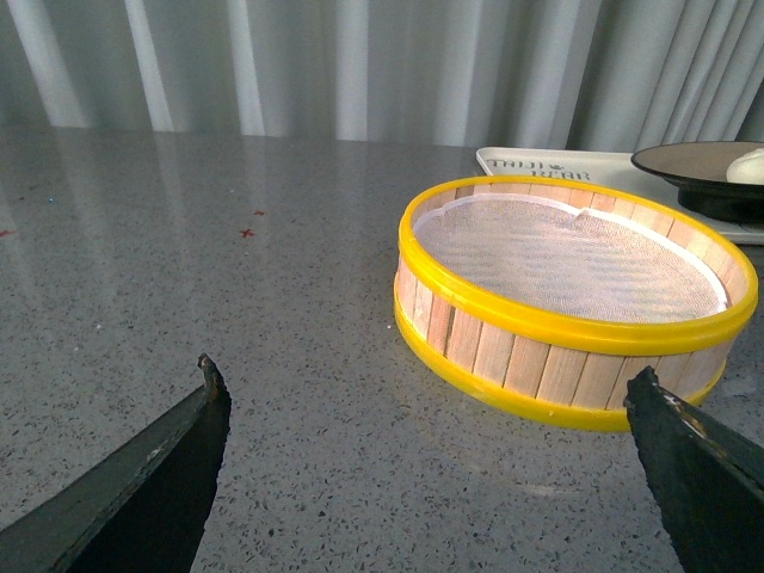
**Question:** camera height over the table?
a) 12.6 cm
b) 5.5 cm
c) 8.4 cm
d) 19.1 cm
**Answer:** d) 19.1 cm

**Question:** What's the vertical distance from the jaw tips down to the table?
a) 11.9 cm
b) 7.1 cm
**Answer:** a) 11.9 cm

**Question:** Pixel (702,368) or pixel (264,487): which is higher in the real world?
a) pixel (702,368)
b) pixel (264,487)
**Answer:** a) pixel (702,368)

